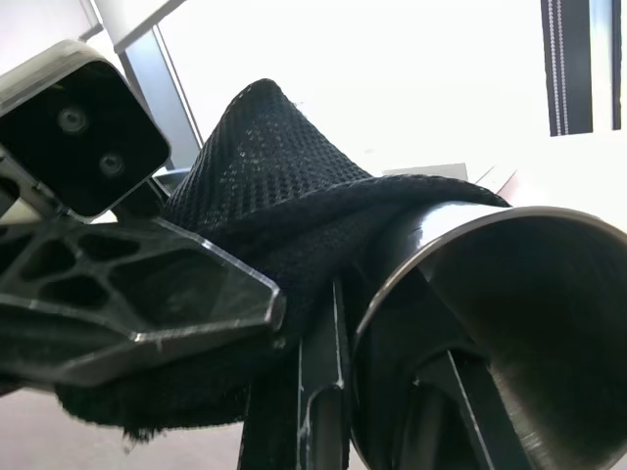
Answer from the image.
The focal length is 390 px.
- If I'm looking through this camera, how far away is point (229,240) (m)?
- Approximately 0.076 metres
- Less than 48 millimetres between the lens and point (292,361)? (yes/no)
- No
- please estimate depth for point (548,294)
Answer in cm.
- Approximately 9.6 centimetres
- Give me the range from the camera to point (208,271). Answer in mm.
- Approximately 63 millimetres
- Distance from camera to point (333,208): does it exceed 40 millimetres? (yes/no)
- Yes
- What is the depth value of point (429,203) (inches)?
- Approximately 3.0 inches
